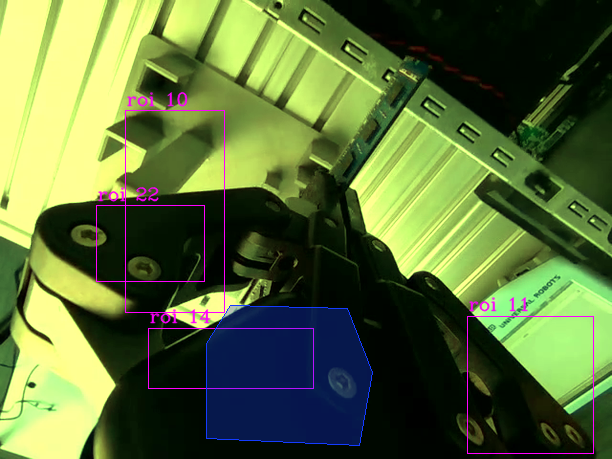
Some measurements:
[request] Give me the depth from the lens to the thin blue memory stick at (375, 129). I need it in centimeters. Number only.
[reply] 15.1
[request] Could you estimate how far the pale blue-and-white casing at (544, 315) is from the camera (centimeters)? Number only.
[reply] 40.1
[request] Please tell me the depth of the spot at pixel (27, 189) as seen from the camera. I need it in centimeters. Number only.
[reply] 39.2
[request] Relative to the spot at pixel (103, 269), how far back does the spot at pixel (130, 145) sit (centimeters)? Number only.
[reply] 24.6
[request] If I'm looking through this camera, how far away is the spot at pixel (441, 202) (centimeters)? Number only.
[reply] 38.2
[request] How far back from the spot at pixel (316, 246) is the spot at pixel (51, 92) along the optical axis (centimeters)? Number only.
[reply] 23.9
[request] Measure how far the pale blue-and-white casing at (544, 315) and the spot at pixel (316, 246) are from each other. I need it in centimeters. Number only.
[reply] 40.1
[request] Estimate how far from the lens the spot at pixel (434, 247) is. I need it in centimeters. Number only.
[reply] 40.7
